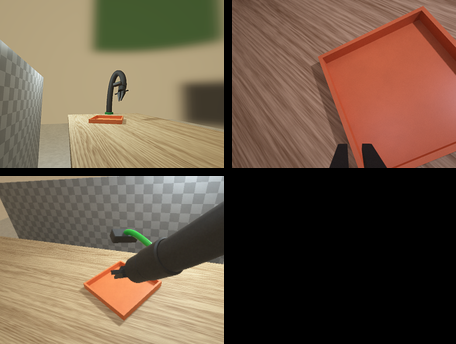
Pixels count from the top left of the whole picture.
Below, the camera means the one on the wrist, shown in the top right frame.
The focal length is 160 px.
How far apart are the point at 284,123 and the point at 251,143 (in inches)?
2.95

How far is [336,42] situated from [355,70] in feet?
0.280

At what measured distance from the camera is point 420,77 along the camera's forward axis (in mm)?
264

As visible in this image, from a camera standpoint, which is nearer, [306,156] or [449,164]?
[449,164]

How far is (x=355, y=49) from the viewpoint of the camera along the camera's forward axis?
0.315 meters

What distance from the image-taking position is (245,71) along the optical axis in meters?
0.375

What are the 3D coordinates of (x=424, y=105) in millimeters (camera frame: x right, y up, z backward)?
(127, -33, -246)

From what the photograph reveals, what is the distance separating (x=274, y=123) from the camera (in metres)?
0.303

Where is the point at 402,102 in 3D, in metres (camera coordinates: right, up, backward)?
(0.096, -0.030, -0.256)

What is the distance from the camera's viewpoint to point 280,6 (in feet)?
1.438

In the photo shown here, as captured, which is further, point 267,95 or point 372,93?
point 267,95

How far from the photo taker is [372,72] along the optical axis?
289 millimetres

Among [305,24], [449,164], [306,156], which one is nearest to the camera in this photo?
[449,164]

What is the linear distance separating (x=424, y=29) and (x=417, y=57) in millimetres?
62

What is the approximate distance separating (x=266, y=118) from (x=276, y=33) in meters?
0.220

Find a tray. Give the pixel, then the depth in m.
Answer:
(397, 90), 0.265 m

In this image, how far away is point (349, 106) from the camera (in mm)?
275

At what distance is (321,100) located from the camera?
296 millimetres
